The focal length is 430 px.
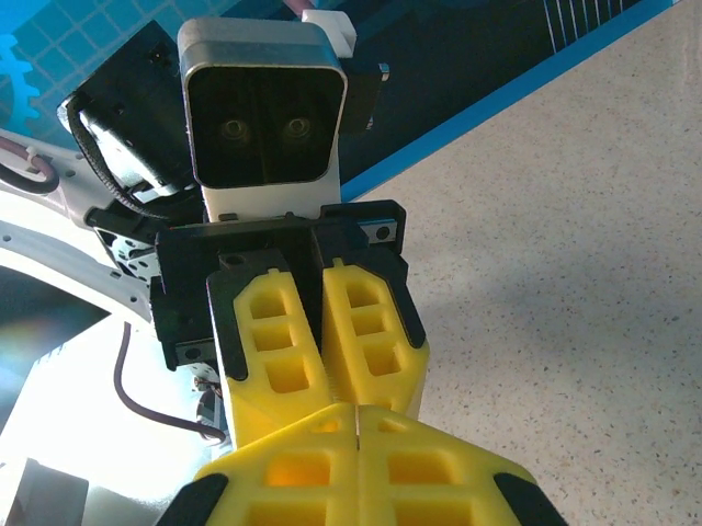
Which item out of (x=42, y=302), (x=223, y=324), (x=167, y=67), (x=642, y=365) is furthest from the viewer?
(x=42, y=302)

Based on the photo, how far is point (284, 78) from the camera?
11.4 cm

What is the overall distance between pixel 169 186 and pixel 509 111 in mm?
556

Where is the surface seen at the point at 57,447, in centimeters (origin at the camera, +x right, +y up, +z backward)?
(-44.4, -27.2, -64.0)

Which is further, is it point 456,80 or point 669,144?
point 456,80

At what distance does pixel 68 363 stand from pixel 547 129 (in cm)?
89.1

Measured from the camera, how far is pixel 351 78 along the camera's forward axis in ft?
0.407

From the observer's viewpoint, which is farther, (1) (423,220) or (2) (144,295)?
(1) (423,220)

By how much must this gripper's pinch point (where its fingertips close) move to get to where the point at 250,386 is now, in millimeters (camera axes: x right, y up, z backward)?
(-28, 4, -17)

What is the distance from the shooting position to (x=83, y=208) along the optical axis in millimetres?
272

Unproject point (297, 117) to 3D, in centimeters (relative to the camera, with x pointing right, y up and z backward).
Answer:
(-1.6, 4.4, -12.6)

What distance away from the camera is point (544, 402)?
344 millimetres

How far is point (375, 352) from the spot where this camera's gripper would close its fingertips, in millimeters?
34

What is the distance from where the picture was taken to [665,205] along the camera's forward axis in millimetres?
403

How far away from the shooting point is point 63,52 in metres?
0.528

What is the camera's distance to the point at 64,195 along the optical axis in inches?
10.81

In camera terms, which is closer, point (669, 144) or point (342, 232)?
point (342, 232)

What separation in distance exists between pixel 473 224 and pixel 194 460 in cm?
42.8

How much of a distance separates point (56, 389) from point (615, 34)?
1080mm

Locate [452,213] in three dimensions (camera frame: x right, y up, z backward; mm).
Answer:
(126, 69, -542)

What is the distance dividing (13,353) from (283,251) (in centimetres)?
96.9

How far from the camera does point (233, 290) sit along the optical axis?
0.129 meters

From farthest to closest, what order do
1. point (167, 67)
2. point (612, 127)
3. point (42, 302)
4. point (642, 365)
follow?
point (42, 302)
point (612, 127)
point (642, 365)
point (167, 67)

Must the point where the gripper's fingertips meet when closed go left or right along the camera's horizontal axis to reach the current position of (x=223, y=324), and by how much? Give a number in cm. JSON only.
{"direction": "left", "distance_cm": 3.8}

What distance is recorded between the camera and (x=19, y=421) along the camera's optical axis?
0.746 metres

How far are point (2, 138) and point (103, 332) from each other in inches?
23.54

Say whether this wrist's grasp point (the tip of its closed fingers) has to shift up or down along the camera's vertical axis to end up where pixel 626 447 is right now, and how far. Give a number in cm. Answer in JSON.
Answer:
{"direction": "down", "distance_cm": 9.2}
